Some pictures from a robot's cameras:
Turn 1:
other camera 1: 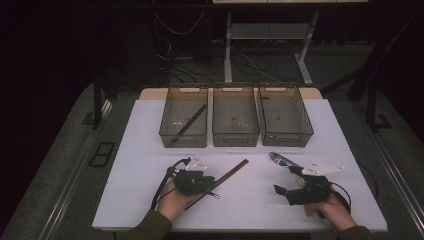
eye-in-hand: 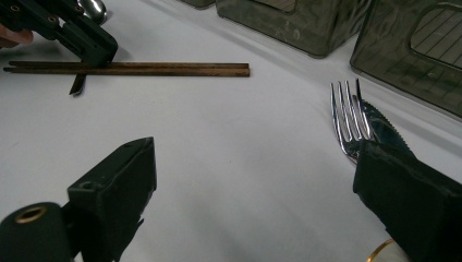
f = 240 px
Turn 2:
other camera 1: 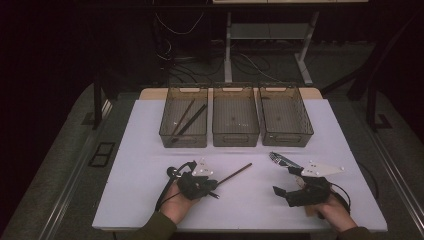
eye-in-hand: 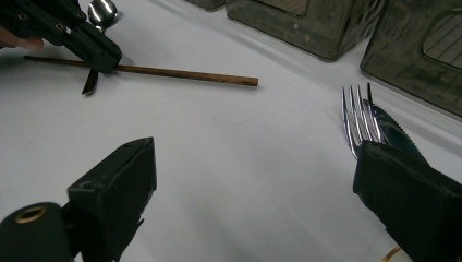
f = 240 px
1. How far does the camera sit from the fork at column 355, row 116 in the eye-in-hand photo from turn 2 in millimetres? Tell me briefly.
Somewhere near 170 millimeters.
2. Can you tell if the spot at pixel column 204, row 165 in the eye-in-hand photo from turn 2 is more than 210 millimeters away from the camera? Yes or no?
no
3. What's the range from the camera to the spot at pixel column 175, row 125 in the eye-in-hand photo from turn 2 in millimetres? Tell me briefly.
Depth: 182 millimeters.
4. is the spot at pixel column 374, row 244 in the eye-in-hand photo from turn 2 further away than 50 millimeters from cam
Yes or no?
yes
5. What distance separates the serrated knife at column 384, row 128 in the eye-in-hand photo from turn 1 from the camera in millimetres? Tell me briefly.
Approximately 155 millimeters.
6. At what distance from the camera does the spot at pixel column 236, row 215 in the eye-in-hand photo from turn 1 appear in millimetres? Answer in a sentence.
The camera is 132 millimeters from the spot at pixel column 236, row 215 in the eye-in-hand photo from turn 1.
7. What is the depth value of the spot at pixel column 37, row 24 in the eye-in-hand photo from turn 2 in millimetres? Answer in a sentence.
That's 189 millimeters.
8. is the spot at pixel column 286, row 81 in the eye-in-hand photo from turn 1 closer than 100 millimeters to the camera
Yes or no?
no
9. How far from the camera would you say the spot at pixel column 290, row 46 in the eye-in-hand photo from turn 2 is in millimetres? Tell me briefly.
About 234 millimeters from the camera.
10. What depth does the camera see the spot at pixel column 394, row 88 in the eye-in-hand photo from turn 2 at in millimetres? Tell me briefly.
Maybe 184 millimeters.
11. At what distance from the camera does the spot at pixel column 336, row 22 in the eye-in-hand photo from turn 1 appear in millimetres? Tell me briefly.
Somewhere near 191 millimeters.
